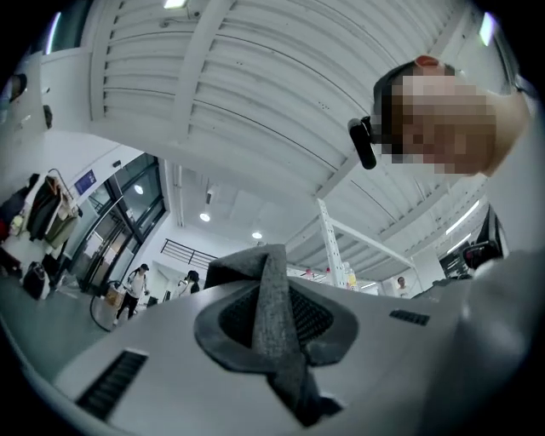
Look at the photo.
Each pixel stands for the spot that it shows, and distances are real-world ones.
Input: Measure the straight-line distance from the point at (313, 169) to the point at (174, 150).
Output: 1.66 m
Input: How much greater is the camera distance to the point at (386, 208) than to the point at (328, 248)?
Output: 1.34 m
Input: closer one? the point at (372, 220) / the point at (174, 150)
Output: The point at (174, 150)
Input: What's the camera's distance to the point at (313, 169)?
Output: 1.54 m
